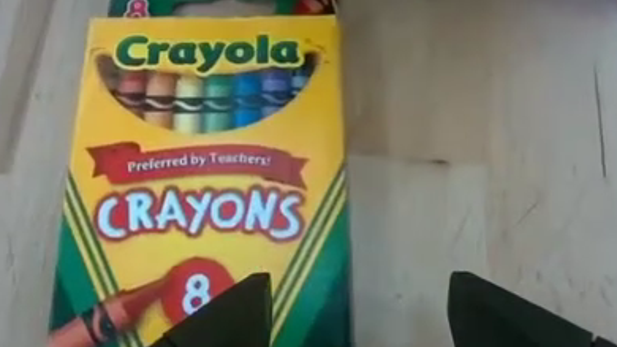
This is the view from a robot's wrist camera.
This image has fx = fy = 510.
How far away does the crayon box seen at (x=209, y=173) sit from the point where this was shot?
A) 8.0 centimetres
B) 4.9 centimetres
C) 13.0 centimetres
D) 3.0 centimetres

C

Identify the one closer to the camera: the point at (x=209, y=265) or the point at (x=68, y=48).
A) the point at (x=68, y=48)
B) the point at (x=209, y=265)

B

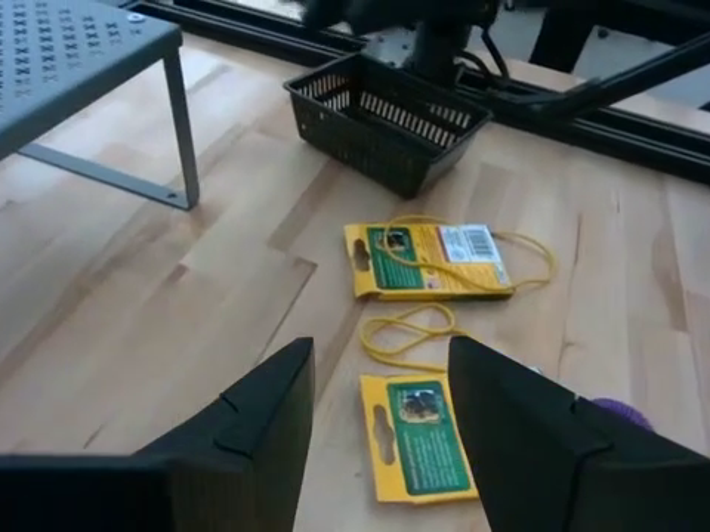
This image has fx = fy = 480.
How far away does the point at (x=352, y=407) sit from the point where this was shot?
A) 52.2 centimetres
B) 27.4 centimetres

B

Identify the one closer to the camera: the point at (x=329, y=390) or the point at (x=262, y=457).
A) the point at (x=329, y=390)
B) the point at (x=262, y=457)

B

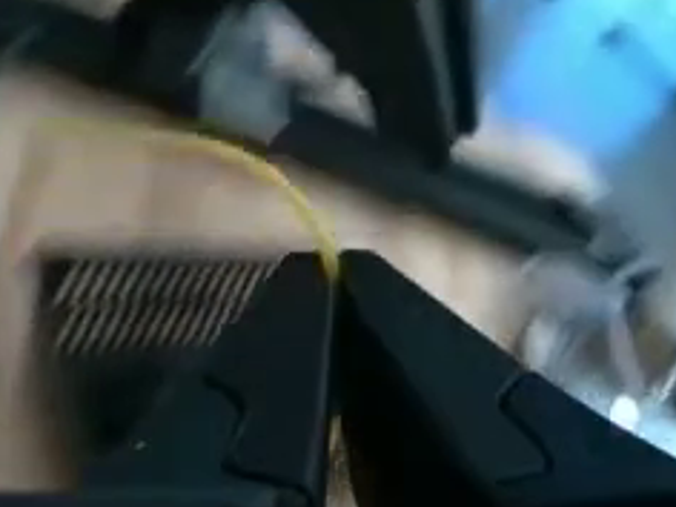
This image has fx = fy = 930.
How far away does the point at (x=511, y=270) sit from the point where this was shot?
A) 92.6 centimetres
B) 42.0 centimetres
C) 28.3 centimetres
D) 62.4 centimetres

D

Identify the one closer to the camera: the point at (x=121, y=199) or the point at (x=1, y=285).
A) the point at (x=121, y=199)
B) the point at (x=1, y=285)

B

